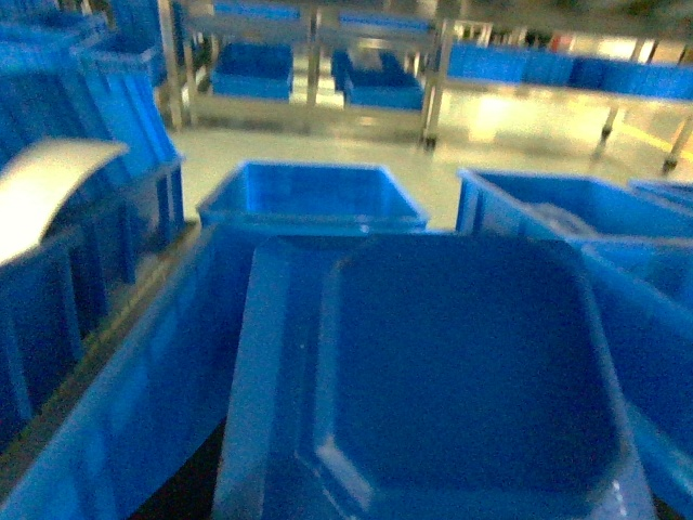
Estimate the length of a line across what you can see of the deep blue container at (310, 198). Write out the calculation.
Real size ≈ 31.5 cm
Edge pixels: (211, 195), (415, 202)
Apparent size = √((415 - 211)² + (202 - 195)²) = 204 px
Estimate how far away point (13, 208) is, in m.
0.44
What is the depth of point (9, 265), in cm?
37.7
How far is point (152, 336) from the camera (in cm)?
30.1
